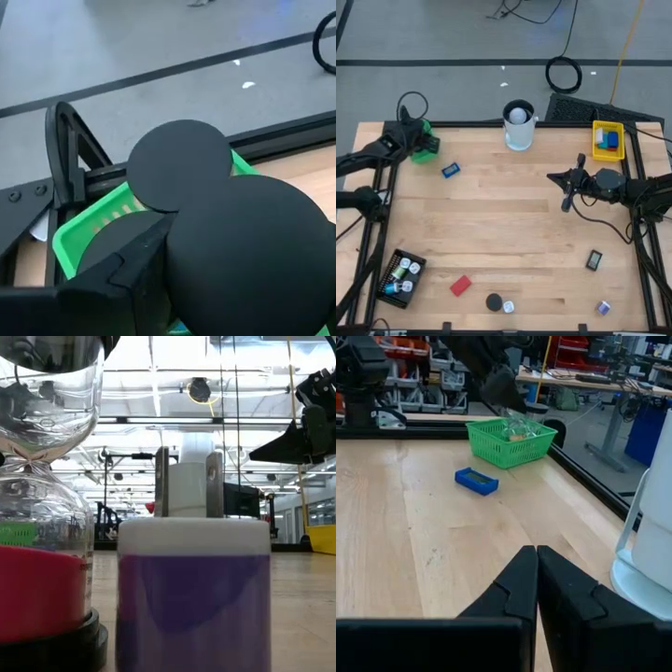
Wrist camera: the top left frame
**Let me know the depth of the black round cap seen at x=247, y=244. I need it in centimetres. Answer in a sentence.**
The camera is 7.5 centimetres from the black round cap seen at x=247, y=244.

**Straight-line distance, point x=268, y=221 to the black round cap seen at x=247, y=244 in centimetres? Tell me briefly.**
Approximately 0.8 centimetres.

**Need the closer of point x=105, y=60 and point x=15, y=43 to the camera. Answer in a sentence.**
Point x=105, y=60 is closer to the camera.

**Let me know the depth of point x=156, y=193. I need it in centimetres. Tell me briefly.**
12.1 centimetres from the camera.

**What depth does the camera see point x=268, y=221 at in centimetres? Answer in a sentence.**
The camera is 7.6 centimetres from point x=268, y=221.

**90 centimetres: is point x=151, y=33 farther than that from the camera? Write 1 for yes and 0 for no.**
1

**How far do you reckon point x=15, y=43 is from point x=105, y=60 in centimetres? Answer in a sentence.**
That's roughly 66.4 centimetres.

